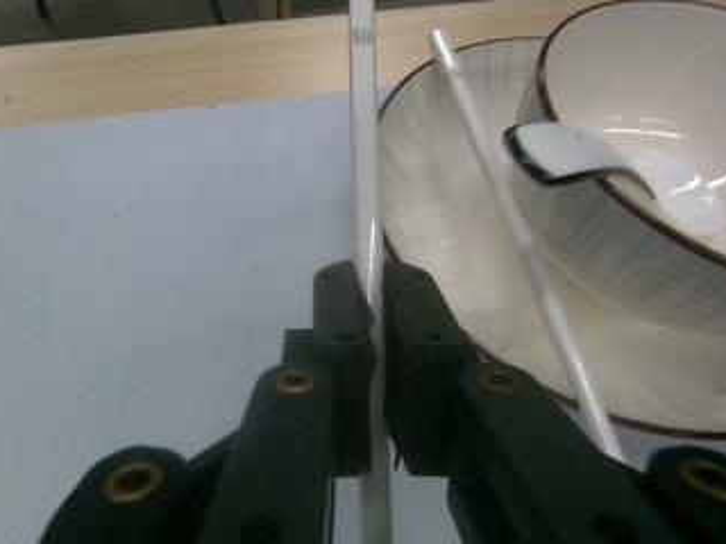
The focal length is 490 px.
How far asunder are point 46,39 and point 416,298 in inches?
65.99

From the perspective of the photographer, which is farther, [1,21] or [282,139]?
[1,21]

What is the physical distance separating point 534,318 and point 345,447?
0.421 ft

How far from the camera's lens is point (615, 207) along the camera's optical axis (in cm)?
12.6

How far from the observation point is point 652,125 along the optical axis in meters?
0.192

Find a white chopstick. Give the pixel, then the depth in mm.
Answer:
[364,137], 100 mm

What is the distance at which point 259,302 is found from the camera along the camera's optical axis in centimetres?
17.7

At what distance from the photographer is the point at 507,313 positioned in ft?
0.610

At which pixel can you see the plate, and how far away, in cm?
(443, 205), 20.7 cm

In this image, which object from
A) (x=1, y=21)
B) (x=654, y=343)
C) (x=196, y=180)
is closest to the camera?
(x=654, y=343)

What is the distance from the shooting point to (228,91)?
0.272 m

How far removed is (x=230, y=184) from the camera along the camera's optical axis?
0.205 m

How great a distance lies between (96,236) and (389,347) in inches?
5.78

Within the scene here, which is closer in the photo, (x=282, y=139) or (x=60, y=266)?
(x=60, y=266)

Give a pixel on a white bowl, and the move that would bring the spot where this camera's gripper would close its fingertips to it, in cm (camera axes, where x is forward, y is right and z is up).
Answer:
(704, 137), offset (7.5, 12.4, 5.7)

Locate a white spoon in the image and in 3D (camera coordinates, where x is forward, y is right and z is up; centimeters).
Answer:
[568, 155], at (11.0, 4.4, 2.5)

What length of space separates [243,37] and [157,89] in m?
0.068

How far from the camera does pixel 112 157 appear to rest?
0.204 meters

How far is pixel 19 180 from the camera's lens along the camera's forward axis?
19.1 cm

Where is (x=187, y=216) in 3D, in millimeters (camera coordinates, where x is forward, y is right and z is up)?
(194, -71, 22)

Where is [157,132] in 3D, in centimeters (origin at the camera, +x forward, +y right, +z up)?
(21.6, -9.3, 6.3)
